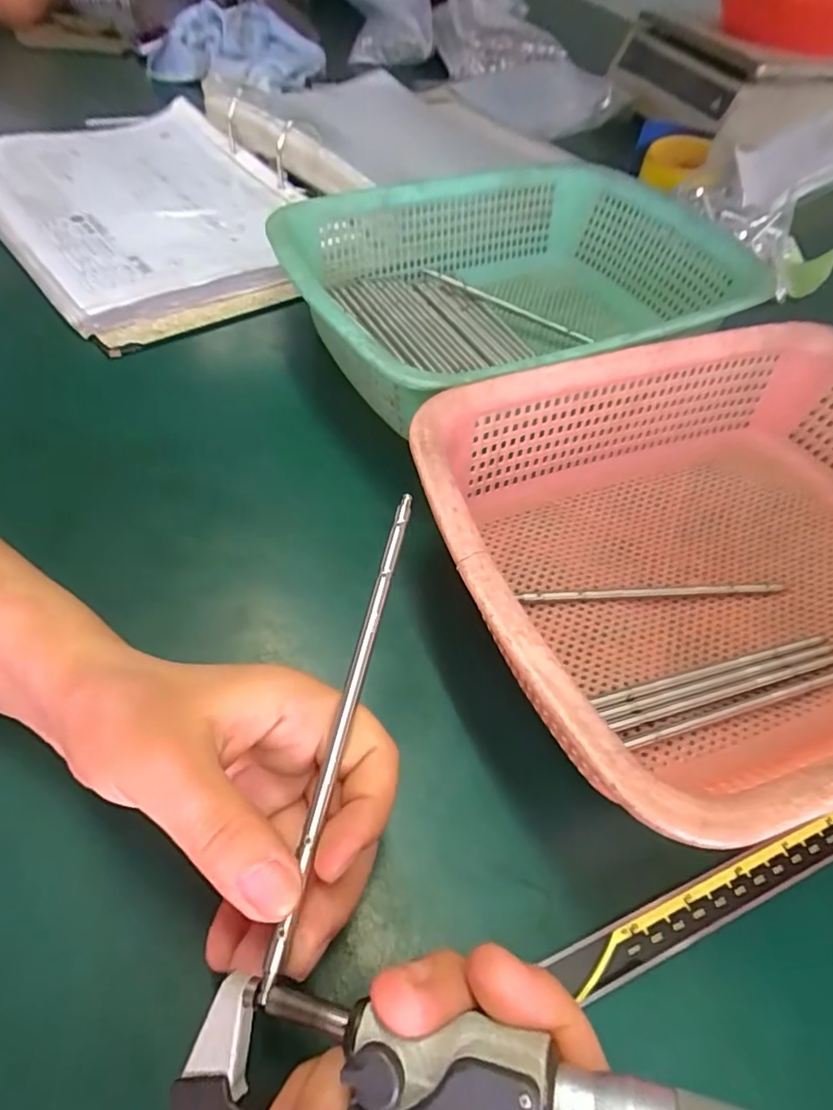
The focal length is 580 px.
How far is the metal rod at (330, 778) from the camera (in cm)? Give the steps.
Edges: (411, 496), (262, 1005)
True size: about 17.2 cm
Size in pixels = sqrt((411 - 262)^2 + (1005 - 496)^2) = 530 px
Depth = focal length * true size / size in pixels = 580 * 17.2 / 530 = 18.8 cm
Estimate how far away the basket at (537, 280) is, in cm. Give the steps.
Edges: (345, 376), (735, 235)
True size: about 29.1 cm
Size in pixels = sqrt((735 - 345)^2 + (376 - 235)^2) = 415 px
Depth = focal length * true size / size in pixels = 580 * 29.1 / 415 = 40.7 cm
